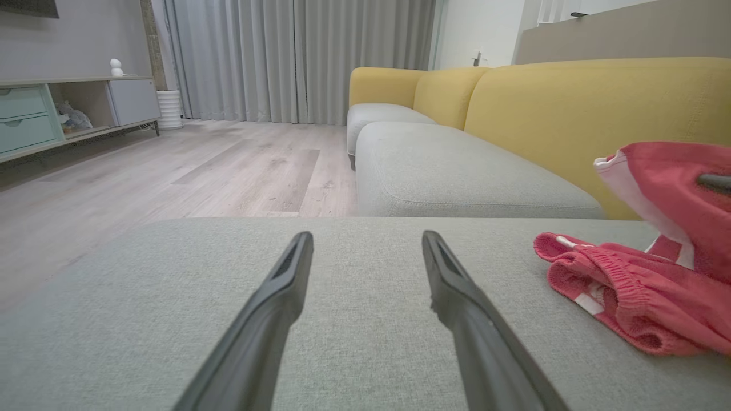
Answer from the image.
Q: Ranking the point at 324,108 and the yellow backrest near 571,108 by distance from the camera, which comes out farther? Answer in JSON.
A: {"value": "point at 324,108"}
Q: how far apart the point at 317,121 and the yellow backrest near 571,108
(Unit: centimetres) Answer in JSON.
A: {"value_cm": 309.4}
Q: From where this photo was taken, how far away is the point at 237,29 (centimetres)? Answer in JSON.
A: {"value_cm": 301.1}
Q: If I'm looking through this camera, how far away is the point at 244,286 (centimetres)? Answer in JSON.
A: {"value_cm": 26.1}
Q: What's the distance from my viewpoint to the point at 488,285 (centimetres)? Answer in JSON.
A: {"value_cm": 26.9}
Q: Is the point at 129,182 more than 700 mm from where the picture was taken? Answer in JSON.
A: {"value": true}
